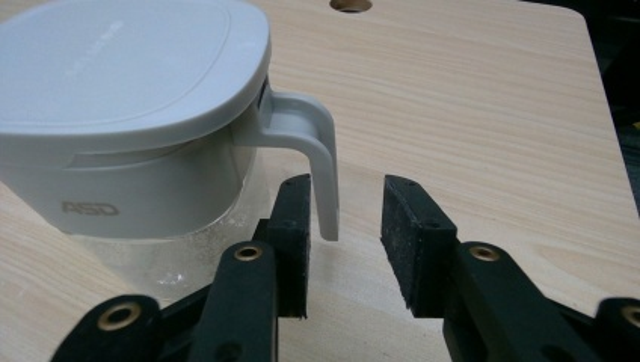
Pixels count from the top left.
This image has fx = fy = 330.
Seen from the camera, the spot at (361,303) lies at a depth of 16.2 cm.
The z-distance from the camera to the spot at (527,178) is 21.2 cm.
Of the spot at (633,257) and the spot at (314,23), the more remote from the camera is the spot at (314,23).
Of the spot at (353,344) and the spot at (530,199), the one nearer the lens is the spot at (353,344).
